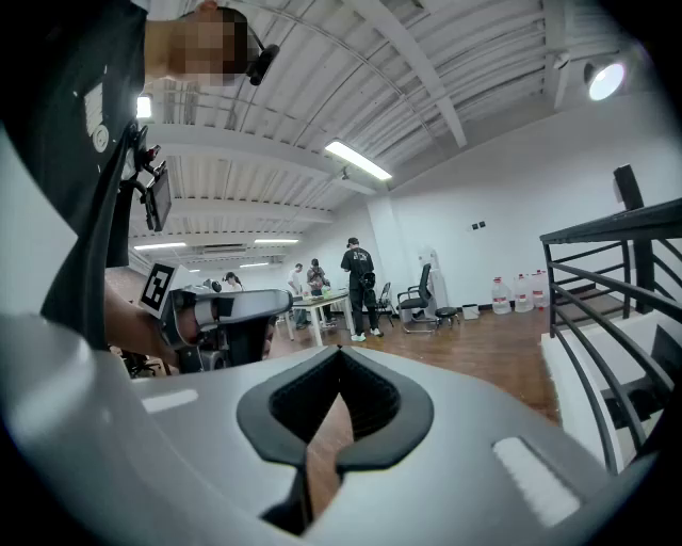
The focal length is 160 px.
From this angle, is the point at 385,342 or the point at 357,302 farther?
the point at 357,302

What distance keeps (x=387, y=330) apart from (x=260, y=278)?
3593 millimetres

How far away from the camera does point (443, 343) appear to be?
1.408 meters

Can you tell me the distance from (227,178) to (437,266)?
11.784ft

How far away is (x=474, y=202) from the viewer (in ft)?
6.142

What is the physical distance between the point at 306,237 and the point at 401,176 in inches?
121.58

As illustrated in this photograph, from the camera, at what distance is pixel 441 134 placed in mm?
1852

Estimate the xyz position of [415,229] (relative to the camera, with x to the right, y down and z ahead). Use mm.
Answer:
(1215, -718, 2594)

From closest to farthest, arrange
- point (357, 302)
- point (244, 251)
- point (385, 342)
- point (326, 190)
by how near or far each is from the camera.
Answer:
point (385, 342), point (357, 302), point (326, 190), point (244, 251)

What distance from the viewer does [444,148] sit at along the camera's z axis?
195.0cm

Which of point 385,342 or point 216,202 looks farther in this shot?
point 216,202

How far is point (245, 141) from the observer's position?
137.9 cm

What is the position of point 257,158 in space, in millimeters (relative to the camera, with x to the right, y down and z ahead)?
(-1025, -1341, 1547)

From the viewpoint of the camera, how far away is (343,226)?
12.164 ft

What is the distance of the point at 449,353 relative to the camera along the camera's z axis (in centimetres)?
122.2

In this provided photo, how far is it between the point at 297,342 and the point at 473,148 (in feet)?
13.357

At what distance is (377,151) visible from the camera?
220.0 centimetres
